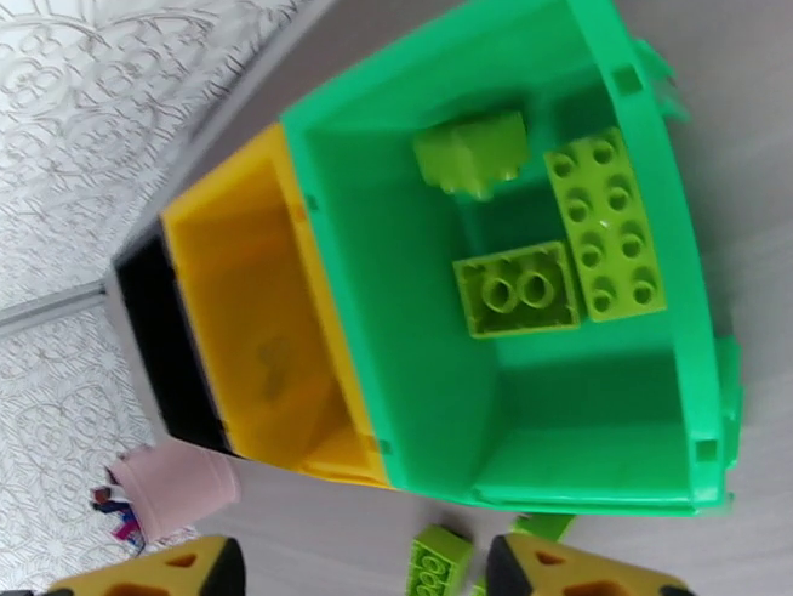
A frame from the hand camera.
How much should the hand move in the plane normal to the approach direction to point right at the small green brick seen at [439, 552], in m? right: 0.036 m, down: 0.161 m
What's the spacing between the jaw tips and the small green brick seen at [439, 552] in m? roughly 0.202 m
